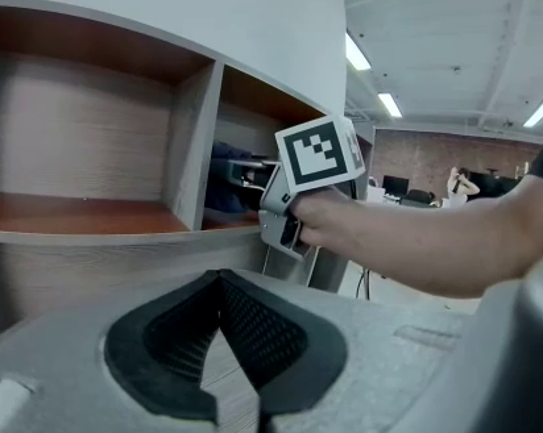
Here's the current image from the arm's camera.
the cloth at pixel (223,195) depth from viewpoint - 27.4 centimetres
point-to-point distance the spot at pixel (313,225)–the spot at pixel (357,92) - 461.5 centimetres
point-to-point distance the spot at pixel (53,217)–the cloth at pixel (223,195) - 21.7 centimetres
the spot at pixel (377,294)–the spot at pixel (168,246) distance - 238.7 centimetres
